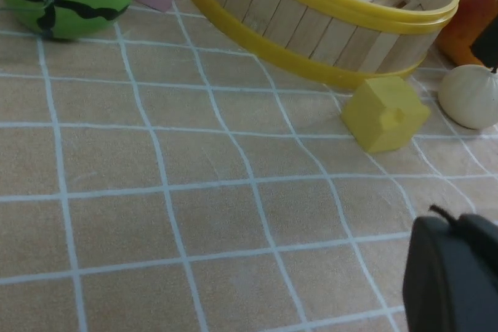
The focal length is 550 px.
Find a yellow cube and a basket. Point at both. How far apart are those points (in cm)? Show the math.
Yellow cube: at (384, 113), depth ≈ 34.5 cm
Basket: at (340, 21), depth ≈ 36.3 cm
Difference in the image plane ≈ 6.5 cm
Depth difference = 36.3 − 34.5 = 1.8 cm
Distance = √(difference in the image plane² + depth difference²) = √(6.5² + 1.8²) = 6.7 cm
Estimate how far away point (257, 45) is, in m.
0.40
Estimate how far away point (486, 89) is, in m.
0.43
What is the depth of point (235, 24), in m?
0.40
